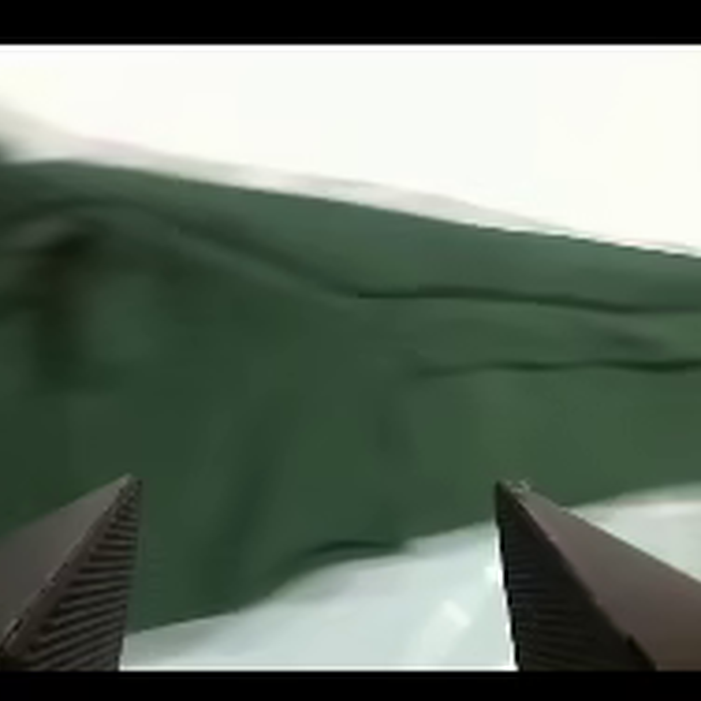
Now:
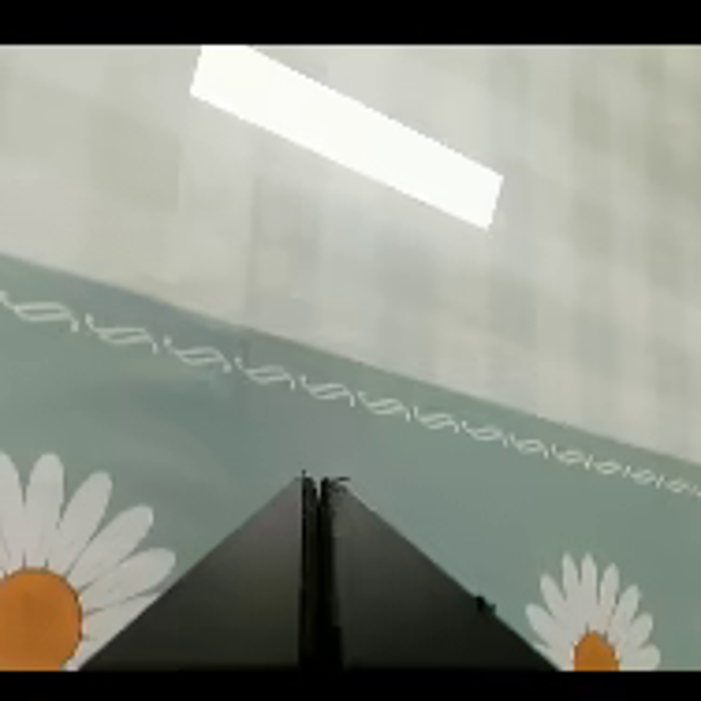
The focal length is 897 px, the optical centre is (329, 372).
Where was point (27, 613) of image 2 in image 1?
out of view
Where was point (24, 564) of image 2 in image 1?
out of view
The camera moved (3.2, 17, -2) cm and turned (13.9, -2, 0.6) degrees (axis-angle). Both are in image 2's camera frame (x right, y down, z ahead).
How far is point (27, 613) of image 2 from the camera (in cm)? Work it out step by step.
Same point in image 1: out of view, so can't triangulate
Depth ≈ 31.5 cm
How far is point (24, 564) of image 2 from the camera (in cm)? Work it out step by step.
Same point in image 1: out of view, so can't triangulate
Depth ≈ 31.9 cm
